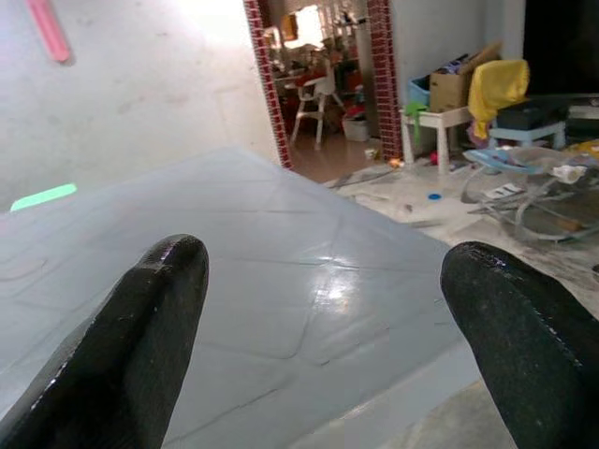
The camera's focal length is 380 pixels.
the point at (x=516, y=311) distance to camera (millimeters)	74
closer to camera (the point at (x=69, y=257) vs the point at (x=516, y=304))	point at (x=516, y=304)
the point at (x=527, y=376) distance from viewpoint (millimeters)	70
nearer the camera, the point at (x=63, y=295) or the point at (x=310, y=184)	point at (x=63, y=295)
depth reading for the point at (x=106, y=311) (millimeters)	67
the point at (x=310, y=184) distance from the point at (x=516, y=304) (millimeters)	505
